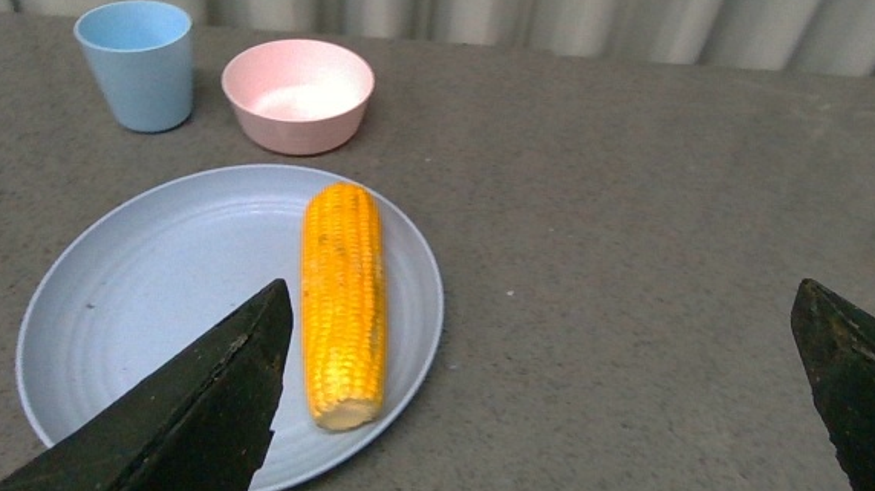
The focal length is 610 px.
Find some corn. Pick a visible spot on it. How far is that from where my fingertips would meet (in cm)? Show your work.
Where the fingertips would meet: at (528, 295), depth: about 10.0 cm
Corn: at (343, 266), depth: about 34.5 cm
Ahead = object depth - fingertip depth = 34.5 - 10.0 = 24.5 cm
Right of the fingertips: about -8.6 cm
Down from the fingertips: about 3.9 cm
Straight-line distance = sqrt(ahead^2 + right^2 + down^2) = sqrt(24.5^2 + (-8.6)^2 + 3.9^2) = 26.3 cm
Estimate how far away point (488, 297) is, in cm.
40.6
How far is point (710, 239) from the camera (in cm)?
48.8
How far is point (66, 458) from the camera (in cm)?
6.3
